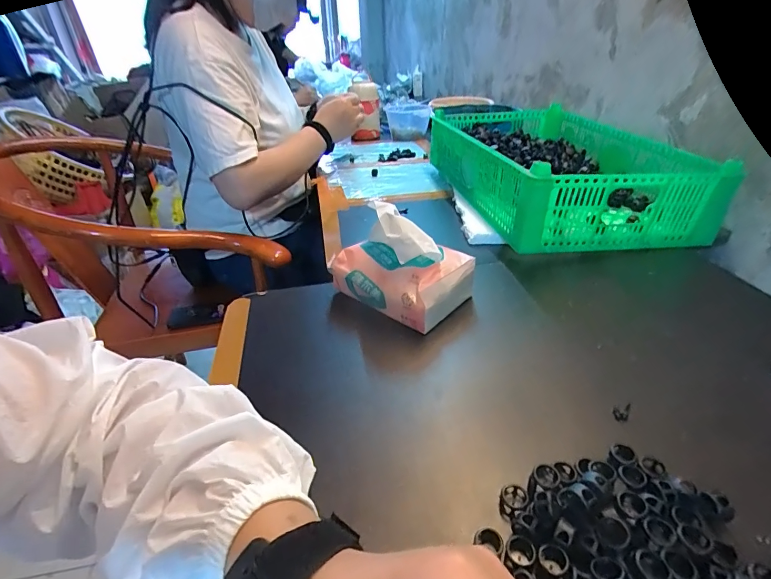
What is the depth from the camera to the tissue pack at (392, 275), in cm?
45.1
